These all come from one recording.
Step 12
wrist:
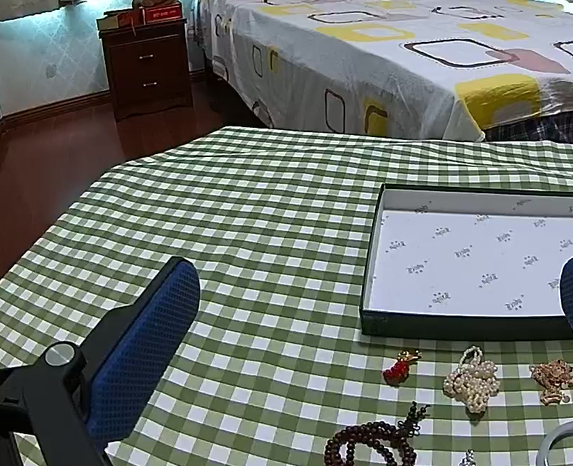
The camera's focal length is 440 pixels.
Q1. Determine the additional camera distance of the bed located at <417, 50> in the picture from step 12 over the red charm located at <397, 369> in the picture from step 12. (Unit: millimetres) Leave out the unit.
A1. 543

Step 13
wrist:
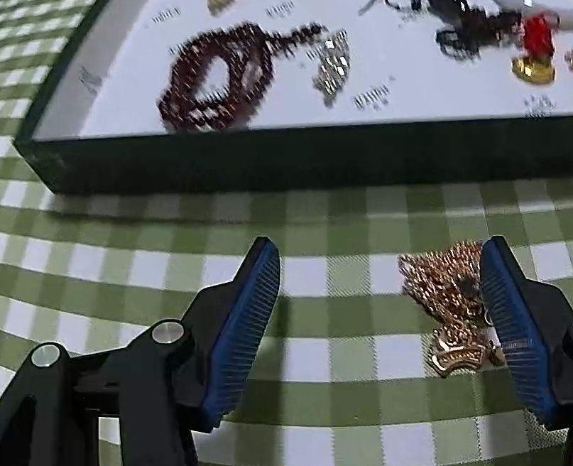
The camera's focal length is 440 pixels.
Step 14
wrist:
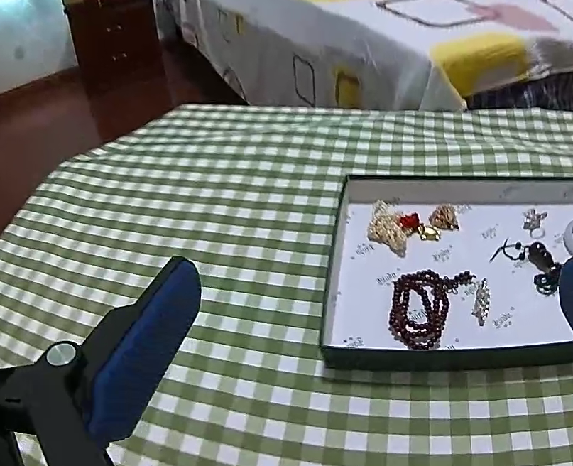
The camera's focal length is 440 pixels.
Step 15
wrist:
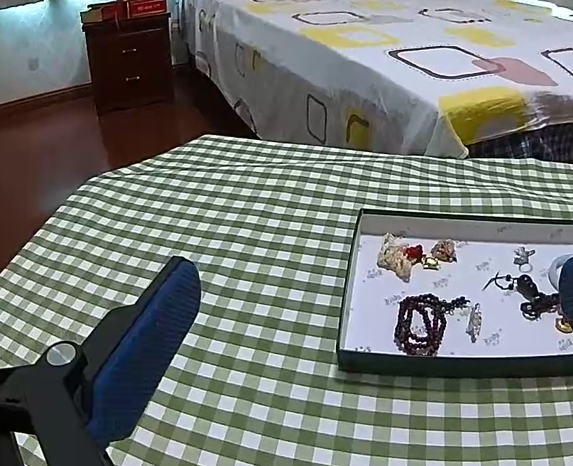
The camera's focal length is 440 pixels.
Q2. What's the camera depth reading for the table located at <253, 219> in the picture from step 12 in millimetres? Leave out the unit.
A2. 540

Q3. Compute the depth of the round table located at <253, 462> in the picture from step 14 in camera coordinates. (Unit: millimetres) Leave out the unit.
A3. 281

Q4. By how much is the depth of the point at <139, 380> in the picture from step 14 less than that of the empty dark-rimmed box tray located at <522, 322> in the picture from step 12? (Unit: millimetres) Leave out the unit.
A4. 238

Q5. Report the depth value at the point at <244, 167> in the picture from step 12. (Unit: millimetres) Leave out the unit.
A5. 647

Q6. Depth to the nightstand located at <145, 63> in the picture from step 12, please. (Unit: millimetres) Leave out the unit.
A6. 2044

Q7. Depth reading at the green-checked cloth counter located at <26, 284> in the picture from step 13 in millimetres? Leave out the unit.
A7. 159

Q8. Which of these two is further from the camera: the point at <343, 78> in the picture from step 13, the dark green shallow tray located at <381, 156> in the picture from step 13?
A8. point at <343, 78> in the picture from step 13

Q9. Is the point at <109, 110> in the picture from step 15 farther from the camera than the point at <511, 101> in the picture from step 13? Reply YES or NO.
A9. YES

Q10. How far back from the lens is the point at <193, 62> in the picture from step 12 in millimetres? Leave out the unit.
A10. 2400

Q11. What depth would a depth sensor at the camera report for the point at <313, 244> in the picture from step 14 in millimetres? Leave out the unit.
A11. 432

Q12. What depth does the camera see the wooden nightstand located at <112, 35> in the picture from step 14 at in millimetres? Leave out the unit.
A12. 1875

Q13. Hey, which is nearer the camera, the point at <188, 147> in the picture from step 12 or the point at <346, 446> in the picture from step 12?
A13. point at <346, 446> in the picture from step 12

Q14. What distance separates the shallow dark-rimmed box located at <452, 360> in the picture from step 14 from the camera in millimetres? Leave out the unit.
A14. 295

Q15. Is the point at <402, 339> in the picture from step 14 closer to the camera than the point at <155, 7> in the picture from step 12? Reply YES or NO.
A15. YES

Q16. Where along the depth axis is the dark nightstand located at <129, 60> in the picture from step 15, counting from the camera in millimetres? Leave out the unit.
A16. 1998

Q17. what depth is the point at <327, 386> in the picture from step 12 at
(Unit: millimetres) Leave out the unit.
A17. 346

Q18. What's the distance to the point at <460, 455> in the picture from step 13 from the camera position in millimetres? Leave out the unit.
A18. 110

